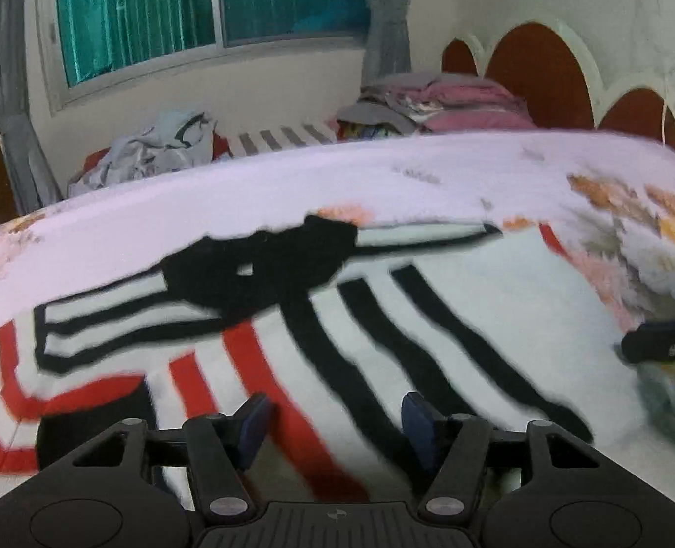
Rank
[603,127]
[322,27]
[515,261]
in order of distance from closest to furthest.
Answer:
1. [515,261]
2. [603,127]
3. [322,27]

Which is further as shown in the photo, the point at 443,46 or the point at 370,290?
the point at 443,46

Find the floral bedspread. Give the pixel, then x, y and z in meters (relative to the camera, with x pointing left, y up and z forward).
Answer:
(238, 197), at (0.104, 0.083, 0.377)

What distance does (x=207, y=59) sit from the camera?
4.862ft

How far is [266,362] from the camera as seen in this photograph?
19.1cm

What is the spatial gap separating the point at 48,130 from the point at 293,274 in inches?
74.47

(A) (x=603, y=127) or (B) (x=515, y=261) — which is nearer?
(B) (x=515, y=261)

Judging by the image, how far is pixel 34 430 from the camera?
14.9cm

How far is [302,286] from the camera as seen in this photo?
24.9 centimetres

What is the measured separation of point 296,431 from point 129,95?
1.84m

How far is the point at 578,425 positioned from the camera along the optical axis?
0.15m

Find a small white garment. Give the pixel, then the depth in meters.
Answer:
[461,306], 0.228 meters

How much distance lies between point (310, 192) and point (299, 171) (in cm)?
5.9

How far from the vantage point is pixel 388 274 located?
10.05 inches

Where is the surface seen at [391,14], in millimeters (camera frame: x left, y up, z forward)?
(-267, 1338, 1532)

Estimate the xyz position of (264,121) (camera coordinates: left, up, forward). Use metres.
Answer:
(0.359, 0.762, 1.701)

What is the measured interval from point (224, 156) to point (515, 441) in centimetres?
128.3

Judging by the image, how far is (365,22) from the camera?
1.64 m

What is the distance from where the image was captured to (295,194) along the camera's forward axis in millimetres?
376
